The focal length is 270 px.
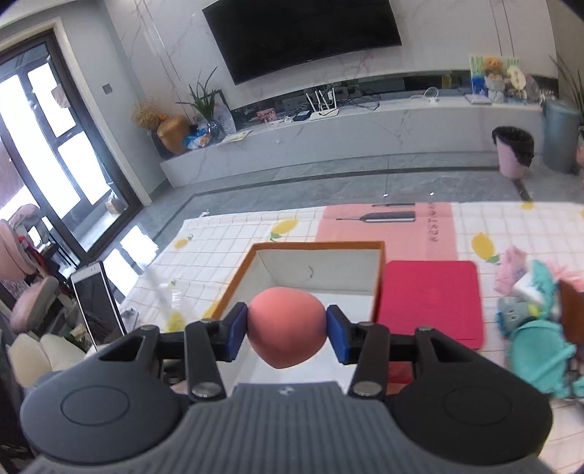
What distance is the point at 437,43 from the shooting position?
3.790 feet

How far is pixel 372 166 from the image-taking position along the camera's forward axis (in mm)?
1561

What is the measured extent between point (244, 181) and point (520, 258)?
1.899m

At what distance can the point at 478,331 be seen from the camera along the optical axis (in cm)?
21.4

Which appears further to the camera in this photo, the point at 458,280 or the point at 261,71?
the point at 261,71

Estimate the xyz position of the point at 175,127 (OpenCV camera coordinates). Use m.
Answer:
(-0.980, -1.032, 2.093)

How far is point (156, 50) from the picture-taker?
172.4cm

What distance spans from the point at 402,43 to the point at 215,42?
1334 mm

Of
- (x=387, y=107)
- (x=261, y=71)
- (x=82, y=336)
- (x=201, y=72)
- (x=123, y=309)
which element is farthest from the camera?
(x=201, y=72)

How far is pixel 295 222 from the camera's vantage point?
649mm

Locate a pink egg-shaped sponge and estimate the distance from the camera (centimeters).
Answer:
(287, 326), 11.9 centimeters

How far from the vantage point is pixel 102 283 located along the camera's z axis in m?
0.491

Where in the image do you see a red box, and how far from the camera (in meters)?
(431, 299), 0.264 meters

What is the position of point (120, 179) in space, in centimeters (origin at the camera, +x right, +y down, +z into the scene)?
(-168.0, -65.9, 231.7)

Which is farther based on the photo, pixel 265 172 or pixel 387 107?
pixel 265 172

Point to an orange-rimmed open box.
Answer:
[376,277]

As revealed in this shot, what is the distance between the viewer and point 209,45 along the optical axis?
1.619 meters

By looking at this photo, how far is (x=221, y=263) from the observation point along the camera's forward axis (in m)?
0.633

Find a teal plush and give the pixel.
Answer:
[537,350]

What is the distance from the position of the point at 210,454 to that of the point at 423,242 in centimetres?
51.1

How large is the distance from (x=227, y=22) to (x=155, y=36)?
79.6cm
